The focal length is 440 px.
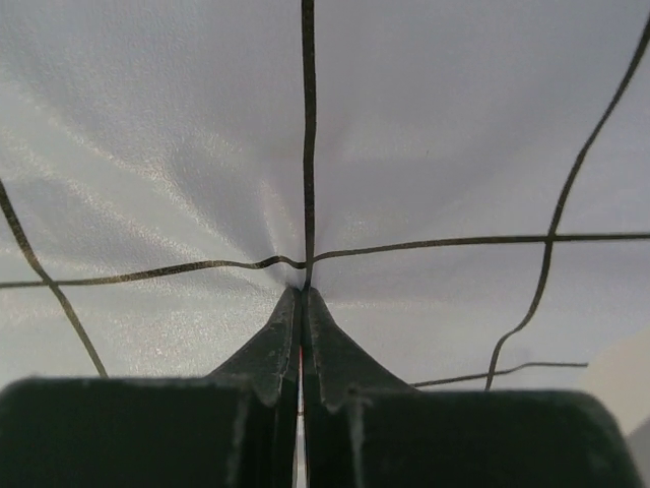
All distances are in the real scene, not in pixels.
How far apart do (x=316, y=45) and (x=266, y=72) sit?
1.4 centimetres

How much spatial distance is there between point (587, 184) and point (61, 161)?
0.534 feet

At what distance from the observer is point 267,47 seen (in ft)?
0.35

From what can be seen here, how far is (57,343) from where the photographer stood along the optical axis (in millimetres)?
152

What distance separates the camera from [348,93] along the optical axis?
11.8cm

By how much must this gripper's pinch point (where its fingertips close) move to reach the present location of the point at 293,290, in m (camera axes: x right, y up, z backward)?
(-0.002, 0.002, 0.011)

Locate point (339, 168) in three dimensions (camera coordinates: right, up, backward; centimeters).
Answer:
(0.4, 2.3, -13.2)

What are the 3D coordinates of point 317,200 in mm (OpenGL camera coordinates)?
(-3, 13, -137)

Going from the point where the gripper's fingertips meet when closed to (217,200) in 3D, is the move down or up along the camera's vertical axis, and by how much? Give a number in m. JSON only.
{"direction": "up", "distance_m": 0.030}

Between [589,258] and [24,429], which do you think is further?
[589,258]

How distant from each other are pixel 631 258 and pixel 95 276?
19.6cm

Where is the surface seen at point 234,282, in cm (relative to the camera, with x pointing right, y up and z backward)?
(-3.1, -1.3, -15.0)

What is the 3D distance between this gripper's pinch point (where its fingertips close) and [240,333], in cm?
3.3

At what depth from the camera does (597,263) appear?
0.567 ft

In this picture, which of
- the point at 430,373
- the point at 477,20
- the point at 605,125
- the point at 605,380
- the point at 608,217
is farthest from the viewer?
the point at 605,380

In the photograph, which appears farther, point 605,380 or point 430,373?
point 605,380

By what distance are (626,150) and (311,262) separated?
107 mm

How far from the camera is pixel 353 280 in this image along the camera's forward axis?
0.522ft

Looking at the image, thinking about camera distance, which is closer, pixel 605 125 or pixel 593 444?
pixel 593 444

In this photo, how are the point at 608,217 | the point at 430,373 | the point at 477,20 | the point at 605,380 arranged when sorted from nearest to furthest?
the point at 477,20 → the point at 608,217 → the point at 430,373 → the point at 605,380

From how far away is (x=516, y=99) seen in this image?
0.13m

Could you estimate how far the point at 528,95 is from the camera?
0.415 ft

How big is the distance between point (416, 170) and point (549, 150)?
0.139 feet

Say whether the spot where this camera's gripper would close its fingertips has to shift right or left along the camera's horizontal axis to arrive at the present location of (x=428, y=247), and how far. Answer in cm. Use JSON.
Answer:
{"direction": "right", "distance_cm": 4.4}

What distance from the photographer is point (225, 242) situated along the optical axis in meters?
0.14

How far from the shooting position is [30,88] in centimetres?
10.4
